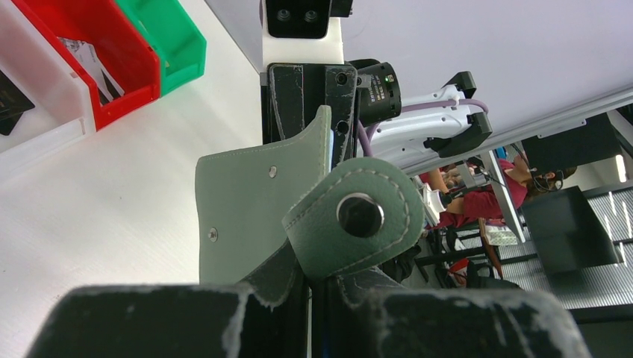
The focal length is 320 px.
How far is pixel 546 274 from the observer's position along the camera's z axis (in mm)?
3880

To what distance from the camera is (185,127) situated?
55.6 cm

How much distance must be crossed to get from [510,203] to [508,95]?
16.62 inches

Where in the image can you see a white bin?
(30, 134)

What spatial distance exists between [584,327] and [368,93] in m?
4.52

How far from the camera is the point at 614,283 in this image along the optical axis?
348.6 cm

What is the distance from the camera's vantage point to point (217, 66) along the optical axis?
2.224 ft

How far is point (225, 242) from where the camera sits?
0.18 m

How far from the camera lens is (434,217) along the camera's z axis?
62.09 inches

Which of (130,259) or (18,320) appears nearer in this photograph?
(18,320)

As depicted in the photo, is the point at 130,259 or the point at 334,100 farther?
the point at 130,259

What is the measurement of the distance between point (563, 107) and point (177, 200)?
86.1 centimetres

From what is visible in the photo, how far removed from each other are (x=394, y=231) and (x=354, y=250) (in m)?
0.01

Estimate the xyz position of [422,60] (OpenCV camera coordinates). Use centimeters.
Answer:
(24.0, -28.3, 76.3)

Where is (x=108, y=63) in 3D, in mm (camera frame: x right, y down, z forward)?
(-312, -171, 468)

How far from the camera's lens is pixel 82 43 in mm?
448

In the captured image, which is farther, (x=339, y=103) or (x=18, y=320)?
(x=18, y=320)

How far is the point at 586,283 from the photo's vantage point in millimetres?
3617
